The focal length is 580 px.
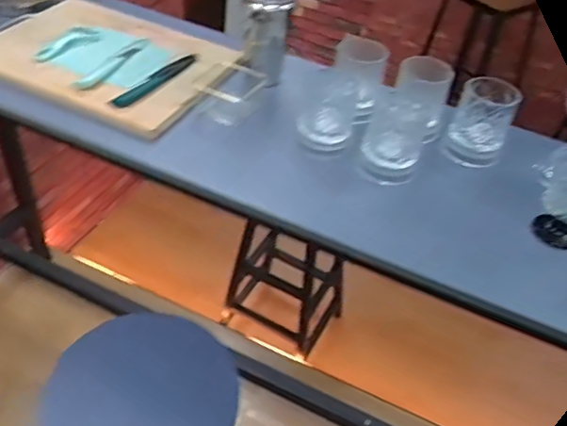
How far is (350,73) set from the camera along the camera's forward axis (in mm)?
830

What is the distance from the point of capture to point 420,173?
0.807m

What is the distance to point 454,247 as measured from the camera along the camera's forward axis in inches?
35.30

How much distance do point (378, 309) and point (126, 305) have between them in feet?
2.625

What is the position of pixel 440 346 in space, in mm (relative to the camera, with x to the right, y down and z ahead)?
(507, 431, 1864)

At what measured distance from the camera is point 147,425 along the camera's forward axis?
2.801 ft

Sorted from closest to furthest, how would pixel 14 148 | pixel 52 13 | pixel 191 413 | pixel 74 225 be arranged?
pixel 191 413, pixel 52 13, pixel 14 148, pixel 74 225

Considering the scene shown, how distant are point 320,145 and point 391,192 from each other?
12.0 centimetres

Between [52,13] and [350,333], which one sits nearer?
[52,13]

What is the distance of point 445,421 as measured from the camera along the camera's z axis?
194.6cm

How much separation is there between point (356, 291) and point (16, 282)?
101.6 centimetres

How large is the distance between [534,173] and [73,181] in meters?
1.418

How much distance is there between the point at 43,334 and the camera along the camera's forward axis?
69.13 inches

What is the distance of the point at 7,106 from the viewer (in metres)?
0.838

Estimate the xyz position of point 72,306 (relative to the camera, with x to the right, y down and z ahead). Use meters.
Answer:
(-0.632, 0.281, 1.732)

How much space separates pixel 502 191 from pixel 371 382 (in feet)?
3.992

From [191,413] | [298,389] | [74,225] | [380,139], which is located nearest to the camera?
[380,139]

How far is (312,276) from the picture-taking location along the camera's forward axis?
5.959ft

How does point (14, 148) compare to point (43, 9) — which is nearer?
point (43, 9)

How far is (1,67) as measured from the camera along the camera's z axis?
874 mm

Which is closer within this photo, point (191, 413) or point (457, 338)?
point (191, 413)

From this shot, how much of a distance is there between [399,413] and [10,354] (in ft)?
3.530

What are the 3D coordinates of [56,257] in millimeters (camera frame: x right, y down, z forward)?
(-697, 138, 1774)
